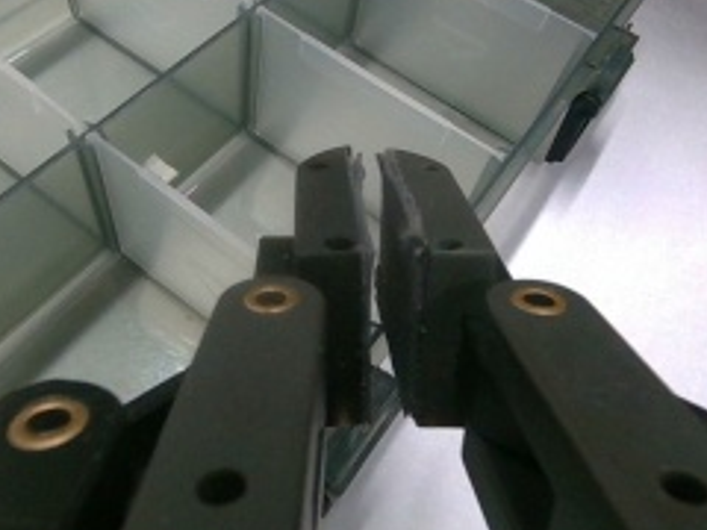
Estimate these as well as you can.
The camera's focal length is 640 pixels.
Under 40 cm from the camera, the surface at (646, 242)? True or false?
true
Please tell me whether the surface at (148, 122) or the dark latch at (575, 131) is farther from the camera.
the dark latch at (575, 131)
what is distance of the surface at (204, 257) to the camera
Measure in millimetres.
117 mm
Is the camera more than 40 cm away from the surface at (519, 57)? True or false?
false
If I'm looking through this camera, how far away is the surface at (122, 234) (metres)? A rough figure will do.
0.14 m
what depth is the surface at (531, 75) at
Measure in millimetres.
166 mm
